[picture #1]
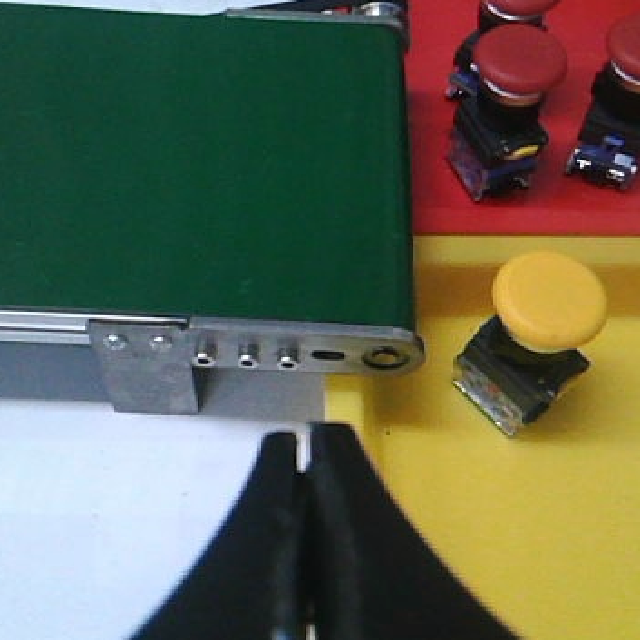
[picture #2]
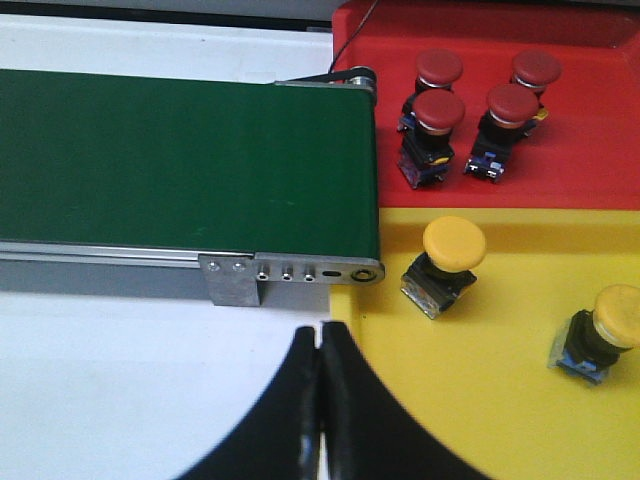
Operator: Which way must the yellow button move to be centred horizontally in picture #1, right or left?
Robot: left
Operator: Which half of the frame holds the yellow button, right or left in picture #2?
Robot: right
